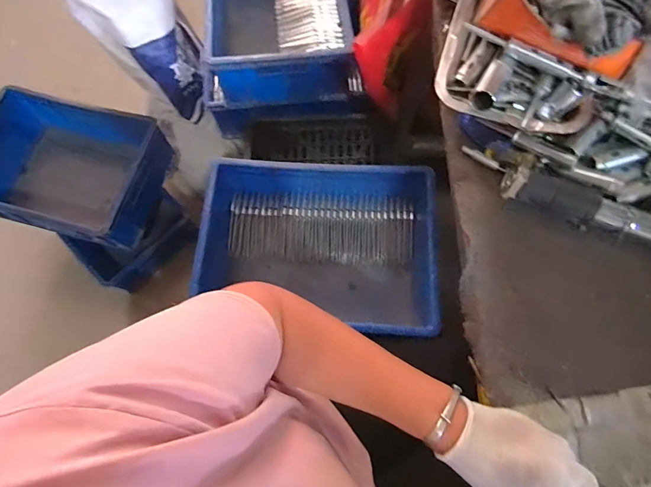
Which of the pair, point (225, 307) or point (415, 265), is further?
point (415, 265)

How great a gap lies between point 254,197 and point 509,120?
0.480m

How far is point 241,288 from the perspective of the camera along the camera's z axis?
0.372 meters

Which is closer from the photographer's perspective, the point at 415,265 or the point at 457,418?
the point at 457,418

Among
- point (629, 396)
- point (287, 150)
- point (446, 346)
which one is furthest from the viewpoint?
point (287, 150)

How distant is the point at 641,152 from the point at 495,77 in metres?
0.216

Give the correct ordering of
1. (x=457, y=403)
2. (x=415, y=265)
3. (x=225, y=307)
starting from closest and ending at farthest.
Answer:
1. (x=225, y=307)
2. (x=457, y=403)
3. (x=415, y=265)

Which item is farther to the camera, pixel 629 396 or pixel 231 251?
pixel 231 251

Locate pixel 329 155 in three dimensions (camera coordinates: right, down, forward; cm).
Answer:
(1.0, -20.9, 89.6)

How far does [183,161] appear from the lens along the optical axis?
1.159 metres

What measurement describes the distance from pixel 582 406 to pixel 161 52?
0.945 m

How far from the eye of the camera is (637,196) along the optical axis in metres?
0.471

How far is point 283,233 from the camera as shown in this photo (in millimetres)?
772

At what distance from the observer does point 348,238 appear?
0.765m

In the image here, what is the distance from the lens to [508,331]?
0.424 m

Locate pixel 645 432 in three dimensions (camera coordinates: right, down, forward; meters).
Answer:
(0.340, 0.201, 0.403)

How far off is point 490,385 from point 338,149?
631 mm

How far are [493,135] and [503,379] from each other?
0.311m

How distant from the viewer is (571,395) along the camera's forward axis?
0.411m

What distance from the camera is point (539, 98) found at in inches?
18.48

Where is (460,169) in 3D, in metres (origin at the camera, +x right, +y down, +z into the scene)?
(0.177, -0.097, 0.497)

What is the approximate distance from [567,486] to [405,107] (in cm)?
78.4

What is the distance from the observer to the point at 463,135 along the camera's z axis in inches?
19.74
